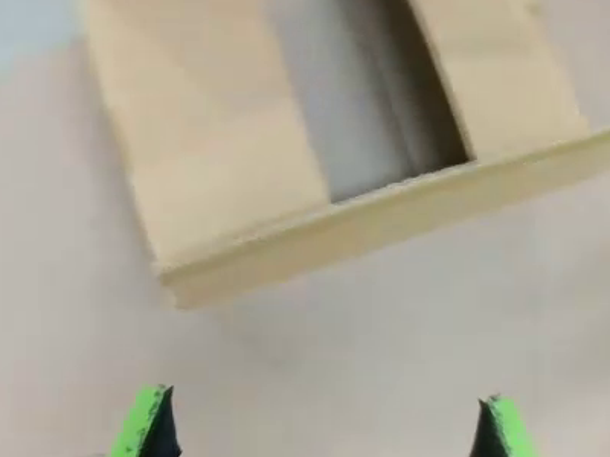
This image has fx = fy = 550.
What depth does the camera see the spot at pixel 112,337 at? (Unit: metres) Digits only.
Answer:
0.451
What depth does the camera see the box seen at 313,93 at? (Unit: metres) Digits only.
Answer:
0.492
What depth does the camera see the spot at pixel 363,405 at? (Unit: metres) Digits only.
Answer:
0.483
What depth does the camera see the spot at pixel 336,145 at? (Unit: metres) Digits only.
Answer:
0.492
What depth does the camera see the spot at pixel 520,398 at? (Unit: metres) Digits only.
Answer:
0.510
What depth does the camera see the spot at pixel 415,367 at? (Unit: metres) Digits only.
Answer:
0.494
